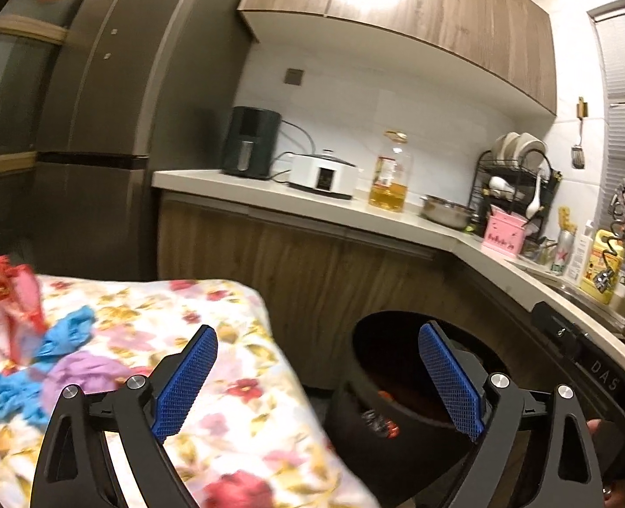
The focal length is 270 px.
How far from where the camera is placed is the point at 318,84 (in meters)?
1.134

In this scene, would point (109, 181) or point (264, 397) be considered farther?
point (109, 181)

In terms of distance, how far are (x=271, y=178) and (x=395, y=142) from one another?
0.572 meters

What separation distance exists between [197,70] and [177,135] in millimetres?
260

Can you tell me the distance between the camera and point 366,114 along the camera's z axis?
116.8 centimetres

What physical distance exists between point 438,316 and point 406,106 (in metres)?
1.015

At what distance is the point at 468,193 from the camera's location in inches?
49.13

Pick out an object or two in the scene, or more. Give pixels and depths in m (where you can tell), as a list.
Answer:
- flower-print cloth (242, 414): 0.233 m
- lilac wad (80, 371)

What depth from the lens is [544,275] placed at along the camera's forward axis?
0.625 m

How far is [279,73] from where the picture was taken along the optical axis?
1122 millimetres

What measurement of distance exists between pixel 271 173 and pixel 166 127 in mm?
562

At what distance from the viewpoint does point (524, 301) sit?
38.7 cm

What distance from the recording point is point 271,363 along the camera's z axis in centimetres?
32.5

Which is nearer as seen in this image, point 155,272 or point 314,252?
point 314,252

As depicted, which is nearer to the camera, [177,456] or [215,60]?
[177,456]

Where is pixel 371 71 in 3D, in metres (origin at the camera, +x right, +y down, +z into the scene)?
(0.290, -0.915, 1.094)

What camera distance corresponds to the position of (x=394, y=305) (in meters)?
0.836

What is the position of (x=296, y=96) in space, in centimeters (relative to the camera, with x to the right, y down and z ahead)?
(-8.3, -77.6, 115.5)
